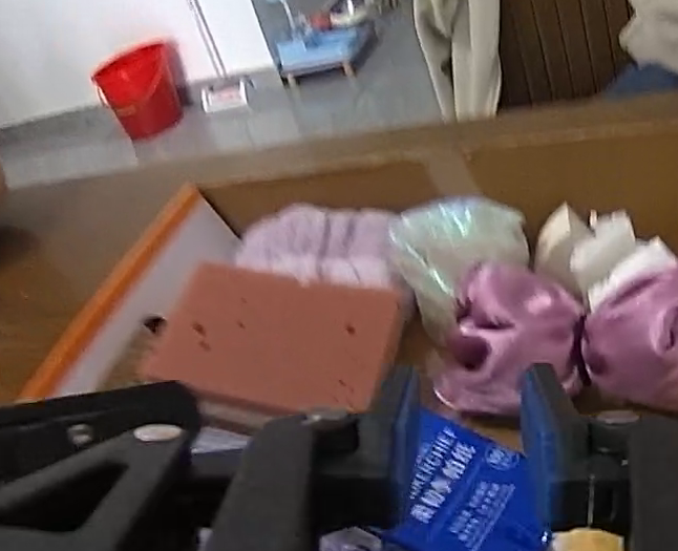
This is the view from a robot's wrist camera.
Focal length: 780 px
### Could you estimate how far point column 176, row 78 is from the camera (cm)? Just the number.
295.9

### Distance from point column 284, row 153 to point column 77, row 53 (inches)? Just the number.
110.8

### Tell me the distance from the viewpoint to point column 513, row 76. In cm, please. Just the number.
97.6

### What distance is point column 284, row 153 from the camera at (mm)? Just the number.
580

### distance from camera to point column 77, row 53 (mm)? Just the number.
3053

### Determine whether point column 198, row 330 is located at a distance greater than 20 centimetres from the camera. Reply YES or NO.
YES

